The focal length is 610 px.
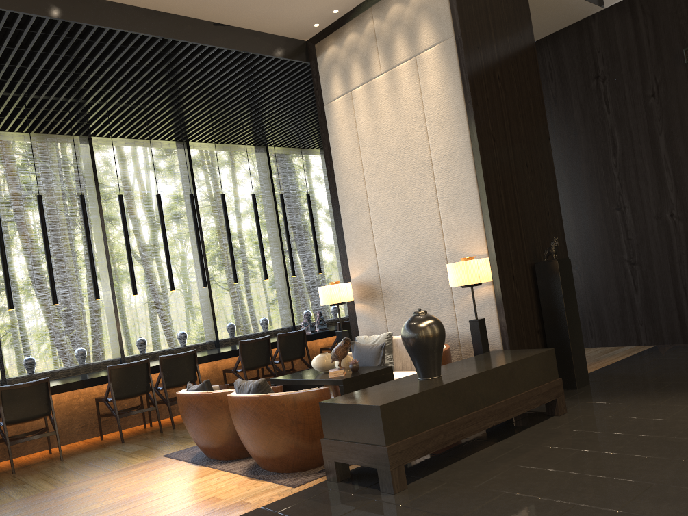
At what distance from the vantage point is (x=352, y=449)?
365 centimetres

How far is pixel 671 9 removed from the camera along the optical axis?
706cm

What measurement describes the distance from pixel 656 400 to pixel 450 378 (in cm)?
183

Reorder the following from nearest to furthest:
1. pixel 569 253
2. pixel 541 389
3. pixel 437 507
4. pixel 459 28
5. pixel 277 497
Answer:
pixel 437 507
pixel 277 497
pixel 541 389
pixel 459 28
pixel 569 253

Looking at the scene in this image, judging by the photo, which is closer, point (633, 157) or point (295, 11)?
point (295, 11)

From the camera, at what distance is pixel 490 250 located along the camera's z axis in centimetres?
552

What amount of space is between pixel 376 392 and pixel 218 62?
176 inches

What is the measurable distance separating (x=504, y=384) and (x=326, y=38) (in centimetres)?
453

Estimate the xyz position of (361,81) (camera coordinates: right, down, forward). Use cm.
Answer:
(18, -189, 662)

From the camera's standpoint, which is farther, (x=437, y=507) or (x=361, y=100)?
(x=361, y=100)

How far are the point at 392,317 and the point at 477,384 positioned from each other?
8.16 ft

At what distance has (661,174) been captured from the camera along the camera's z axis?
23.7ft

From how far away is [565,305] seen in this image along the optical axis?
5.56 meters

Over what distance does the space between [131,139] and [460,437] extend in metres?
7.08

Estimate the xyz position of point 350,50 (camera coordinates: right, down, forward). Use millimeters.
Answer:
(67, -2241, 6714)

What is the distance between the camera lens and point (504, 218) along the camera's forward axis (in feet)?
18.4

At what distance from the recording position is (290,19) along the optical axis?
21.7 feet

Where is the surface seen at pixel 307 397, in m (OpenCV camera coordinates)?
(-0.25, 0.97, 4.13)

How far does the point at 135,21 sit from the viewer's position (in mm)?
5843

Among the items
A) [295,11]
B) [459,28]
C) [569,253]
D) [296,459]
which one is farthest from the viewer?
[569,253]

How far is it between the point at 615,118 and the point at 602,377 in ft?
11.4

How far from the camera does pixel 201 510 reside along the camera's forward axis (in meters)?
3.66

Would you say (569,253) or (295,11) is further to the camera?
(569,253)
